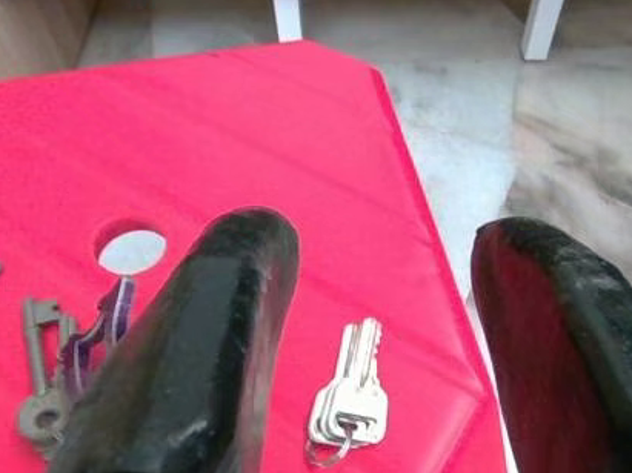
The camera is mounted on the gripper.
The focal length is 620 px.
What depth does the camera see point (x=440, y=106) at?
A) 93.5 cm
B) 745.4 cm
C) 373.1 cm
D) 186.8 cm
A)

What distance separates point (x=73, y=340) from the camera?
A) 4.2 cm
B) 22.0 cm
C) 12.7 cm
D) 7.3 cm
B)

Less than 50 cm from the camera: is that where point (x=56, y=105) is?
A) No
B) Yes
B)

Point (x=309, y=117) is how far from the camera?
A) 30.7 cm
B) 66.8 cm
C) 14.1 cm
A)

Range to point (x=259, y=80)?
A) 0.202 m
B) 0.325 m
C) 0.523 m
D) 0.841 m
B)

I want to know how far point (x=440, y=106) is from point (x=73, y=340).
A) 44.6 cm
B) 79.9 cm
B)

